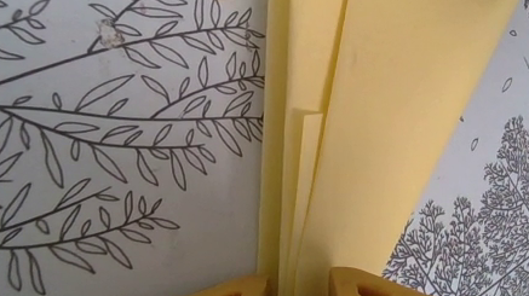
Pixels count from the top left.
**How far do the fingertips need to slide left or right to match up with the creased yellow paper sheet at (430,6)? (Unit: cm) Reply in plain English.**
Lining my fingers up with the creased yellow paper sheet at (430,6) takes a sideways move of 2.8cm right.

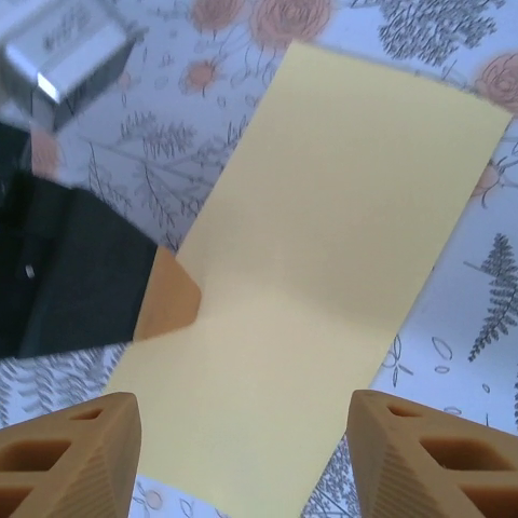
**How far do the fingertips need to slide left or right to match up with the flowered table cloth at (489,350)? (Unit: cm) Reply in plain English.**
Lining my fingers up with the flowered table cloth at (489,350) takes a sideways move of 9.3cm right.

